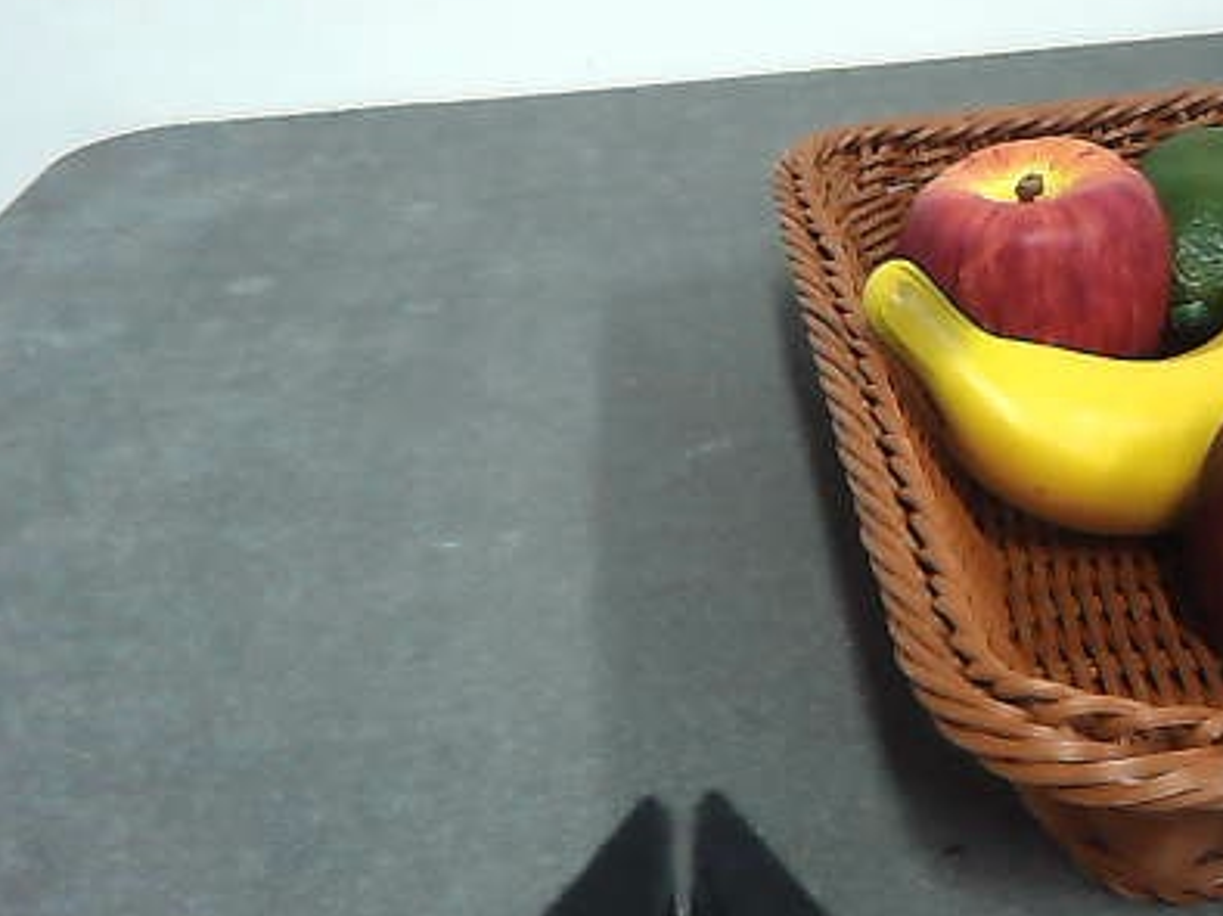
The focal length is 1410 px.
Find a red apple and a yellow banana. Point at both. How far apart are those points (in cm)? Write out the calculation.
Red apple: pixel (1044, 234), depth ≈ 33.7 cm
Yellow banana: pixel (1091, 442), depth ≈ 30.3 cm
Difference in the image plane ≈ 5.1 cm
Depth difference = 33.7 − 30.3 = 3.4 cm
Total distance = √(difference in the image plane² + depth difference²) = √(5.1² + 3.4²) = 6.1 cm
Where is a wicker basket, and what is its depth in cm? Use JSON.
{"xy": [1190, 777], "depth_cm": 20.5}
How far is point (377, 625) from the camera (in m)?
0.348
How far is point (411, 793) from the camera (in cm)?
29.8
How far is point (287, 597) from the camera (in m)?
0.361
